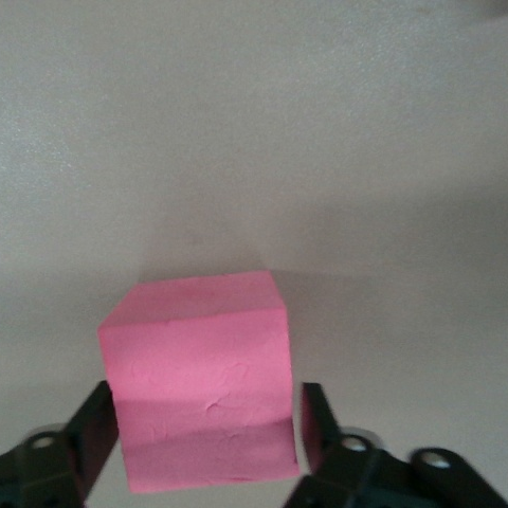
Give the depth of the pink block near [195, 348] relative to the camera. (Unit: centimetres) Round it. Approximately 13 centimetres.
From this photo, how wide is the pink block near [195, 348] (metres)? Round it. About 0.06 metres across.
